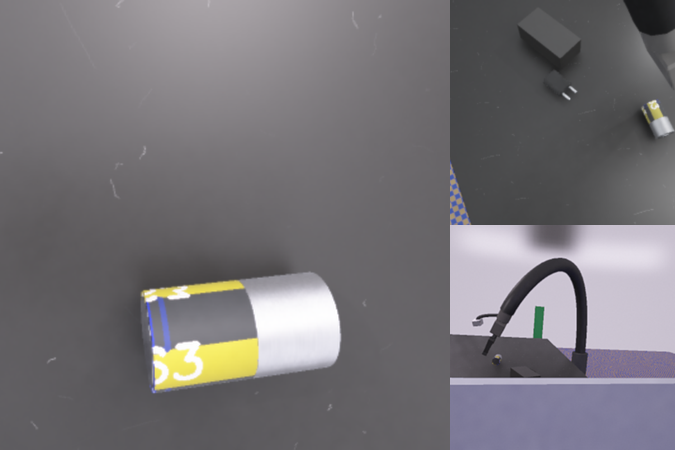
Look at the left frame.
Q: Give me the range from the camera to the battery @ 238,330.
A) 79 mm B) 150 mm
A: B
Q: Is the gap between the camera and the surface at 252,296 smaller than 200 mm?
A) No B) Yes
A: B
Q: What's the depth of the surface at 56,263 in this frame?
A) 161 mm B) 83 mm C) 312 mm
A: A
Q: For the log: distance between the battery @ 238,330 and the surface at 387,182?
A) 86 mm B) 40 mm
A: A
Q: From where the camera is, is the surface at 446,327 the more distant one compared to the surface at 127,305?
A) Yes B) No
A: A
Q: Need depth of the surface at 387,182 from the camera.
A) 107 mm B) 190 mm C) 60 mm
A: B
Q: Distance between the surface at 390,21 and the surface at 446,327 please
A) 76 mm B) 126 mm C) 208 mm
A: B
